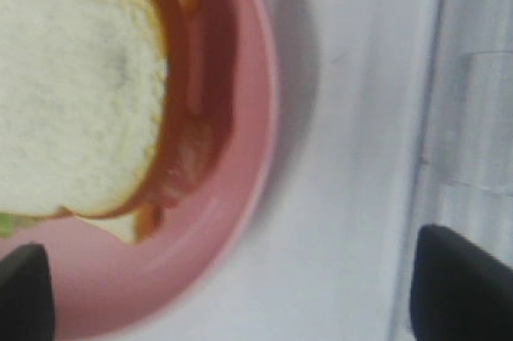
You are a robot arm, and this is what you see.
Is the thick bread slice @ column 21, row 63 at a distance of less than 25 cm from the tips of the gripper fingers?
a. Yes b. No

a

